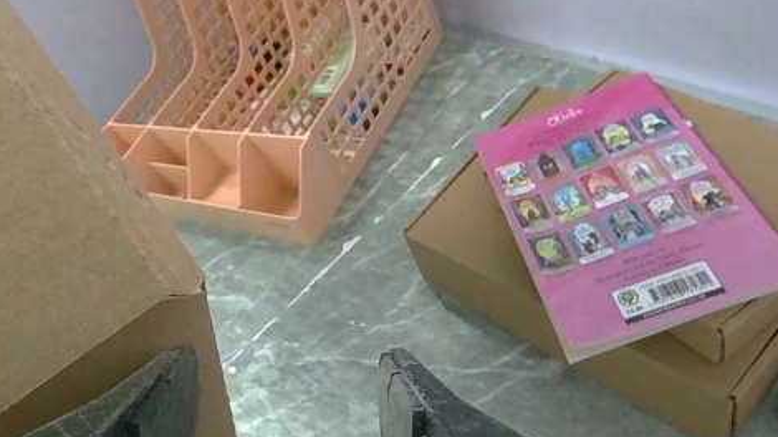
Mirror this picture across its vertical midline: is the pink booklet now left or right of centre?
left

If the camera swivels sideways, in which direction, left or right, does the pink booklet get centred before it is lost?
right

